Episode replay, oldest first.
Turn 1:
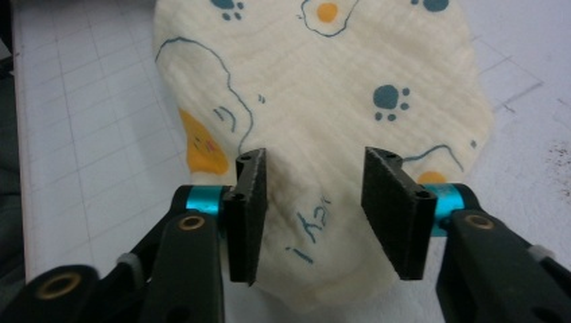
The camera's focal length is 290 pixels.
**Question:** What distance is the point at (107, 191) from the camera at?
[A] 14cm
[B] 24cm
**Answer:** A

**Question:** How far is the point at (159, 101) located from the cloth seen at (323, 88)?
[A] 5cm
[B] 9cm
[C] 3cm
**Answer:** B

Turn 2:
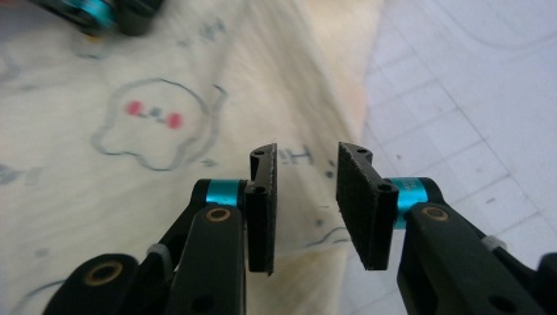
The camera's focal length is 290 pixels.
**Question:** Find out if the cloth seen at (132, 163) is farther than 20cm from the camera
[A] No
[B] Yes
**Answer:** A

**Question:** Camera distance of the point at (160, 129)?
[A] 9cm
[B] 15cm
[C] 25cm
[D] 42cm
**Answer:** B

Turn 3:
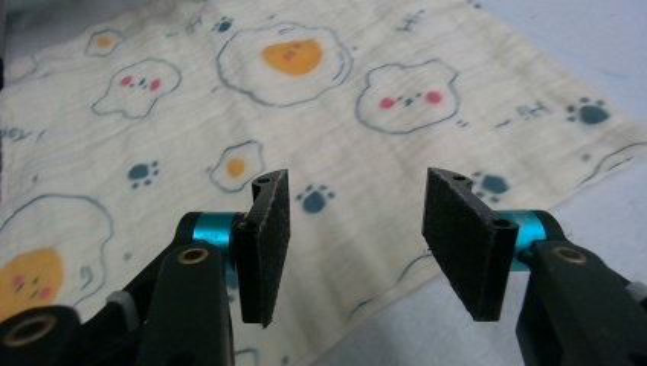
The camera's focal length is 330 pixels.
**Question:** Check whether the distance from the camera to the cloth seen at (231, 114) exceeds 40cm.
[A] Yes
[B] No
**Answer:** B

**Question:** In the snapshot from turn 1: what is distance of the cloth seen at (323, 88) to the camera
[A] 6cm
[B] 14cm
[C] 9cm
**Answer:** B

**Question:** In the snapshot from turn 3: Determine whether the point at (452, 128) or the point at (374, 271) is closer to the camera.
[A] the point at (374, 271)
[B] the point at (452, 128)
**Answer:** A

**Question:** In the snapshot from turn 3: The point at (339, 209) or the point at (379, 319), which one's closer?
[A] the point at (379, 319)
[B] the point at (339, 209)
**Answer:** A

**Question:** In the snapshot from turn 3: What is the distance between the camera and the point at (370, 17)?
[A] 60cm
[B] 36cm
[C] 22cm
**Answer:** C

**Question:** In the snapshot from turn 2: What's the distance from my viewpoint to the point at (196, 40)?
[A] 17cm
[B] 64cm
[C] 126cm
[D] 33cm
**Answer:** A

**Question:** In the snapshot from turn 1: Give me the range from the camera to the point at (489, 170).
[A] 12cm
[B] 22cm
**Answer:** A

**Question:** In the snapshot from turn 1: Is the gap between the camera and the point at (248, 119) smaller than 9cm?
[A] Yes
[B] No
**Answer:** B

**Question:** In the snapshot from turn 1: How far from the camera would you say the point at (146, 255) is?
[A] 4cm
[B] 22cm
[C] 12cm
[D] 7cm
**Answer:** D

